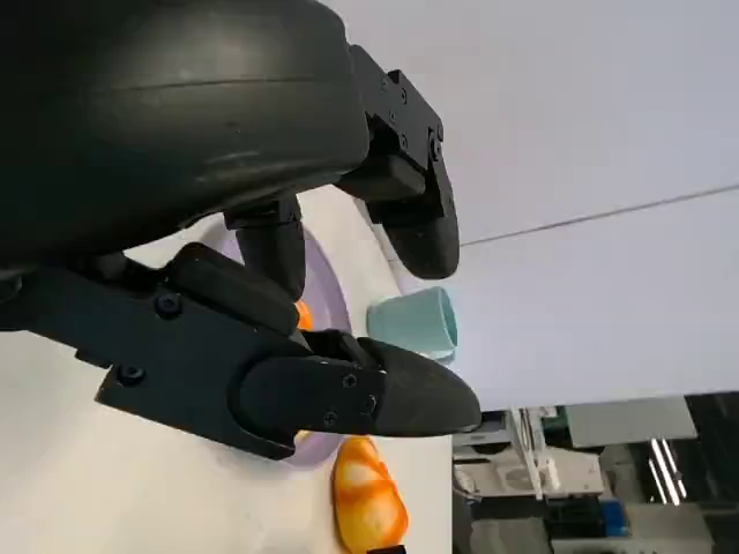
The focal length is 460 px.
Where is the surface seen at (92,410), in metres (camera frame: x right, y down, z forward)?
(-0.134, 0.063, 0.214)

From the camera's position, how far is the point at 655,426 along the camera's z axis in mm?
1317

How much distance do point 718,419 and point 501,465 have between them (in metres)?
1.314

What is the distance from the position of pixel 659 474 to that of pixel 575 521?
23.26 inches

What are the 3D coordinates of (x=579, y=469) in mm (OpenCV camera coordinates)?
(1164, 1095, 2583)

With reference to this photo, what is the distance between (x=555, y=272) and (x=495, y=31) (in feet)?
1.073

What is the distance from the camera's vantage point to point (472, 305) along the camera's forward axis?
71.4 centimetres

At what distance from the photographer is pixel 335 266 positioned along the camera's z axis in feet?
1.721

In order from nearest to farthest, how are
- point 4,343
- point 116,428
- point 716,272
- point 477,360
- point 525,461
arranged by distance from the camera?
point 4,343 → point 116,428 → point 716,272 → point 477,360 → point 525,461

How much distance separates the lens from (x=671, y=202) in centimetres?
54.4

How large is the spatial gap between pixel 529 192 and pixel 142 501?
0.522m

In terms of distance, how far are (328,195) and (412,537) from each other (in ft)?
1.408

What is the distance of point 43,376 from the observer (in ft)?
0.644

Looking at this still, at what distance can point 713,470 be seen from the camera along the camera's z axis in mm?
2662

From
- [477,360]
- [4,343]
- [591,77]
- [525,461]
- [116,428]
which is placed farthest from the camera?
[525,461]

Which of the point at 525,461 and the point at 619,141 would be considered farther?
the point at 525,461

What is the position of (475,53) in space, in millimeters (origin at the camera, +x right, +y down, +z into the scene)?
(110, -250, 499)

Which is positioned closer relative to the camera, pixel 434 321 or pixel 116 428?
pixel 116 428

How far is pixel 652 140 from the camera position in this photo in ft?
1.664

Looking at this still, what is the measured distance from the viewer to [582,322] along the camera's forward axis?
0.682 metres

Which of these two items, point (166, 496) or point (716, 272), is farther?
point (716, 272)

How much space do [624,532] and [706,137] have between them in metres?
3.107

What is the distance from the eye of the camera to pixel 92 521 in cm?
20.1
